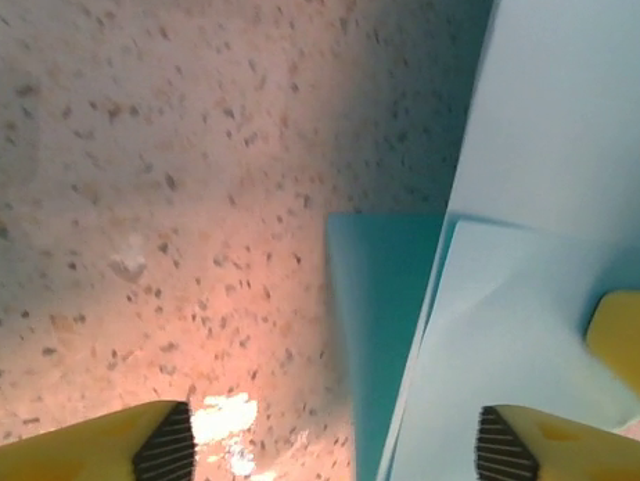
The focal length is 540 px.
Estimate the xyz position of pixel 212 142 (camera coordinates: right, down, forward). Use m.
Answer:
(-0.025, -0.023, 0.126)

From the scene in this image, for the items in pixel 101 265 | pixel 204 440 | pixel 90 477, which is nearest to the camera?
pixel 90 477

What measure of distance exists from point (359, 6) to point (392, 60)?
0.018 meters

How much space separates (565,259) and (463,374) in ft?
0.121

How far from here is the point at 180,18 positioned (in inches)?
4.62

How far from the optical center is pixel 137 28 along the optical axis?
4.44 inches

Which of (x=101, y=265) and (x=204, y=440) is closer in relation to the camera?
(x=101, y=265)

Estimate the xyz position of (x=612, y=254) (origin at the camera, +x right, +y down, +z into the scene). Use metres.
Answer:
(0.072, 0.003, 0.130)

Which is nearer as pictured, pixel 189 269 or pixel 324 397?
pixel 189 269

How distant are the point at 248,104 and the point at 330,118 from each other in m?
0.024

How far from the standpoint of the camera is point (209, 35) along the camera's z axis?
121mm

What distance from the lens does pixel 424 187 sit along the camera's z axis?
0.165 m

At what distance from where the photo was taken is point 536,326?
0.431ft

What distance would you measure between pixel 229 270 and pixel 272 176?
2.6 cm

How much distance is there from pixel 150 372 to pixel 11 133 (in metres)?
0.060

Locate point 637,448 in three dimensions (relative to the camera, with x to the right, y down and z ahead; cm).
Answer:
(4.3, 2.8, 7.2)

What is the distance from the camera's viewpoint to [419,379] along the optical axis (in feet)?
0.409

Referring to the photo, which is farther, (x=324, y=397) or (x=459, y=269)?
(x=324, y=397)

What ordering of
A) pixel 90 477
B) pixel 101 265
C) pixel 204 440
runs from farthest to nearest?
pixel 204 440
pixel 101 265
pixel 90 477

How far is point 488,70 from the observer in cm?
11.7

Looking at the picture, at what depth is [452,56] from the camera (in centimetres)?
16.2

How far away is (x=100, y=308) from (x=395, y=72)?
99mm

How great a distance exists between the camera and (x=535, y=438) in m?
0.076
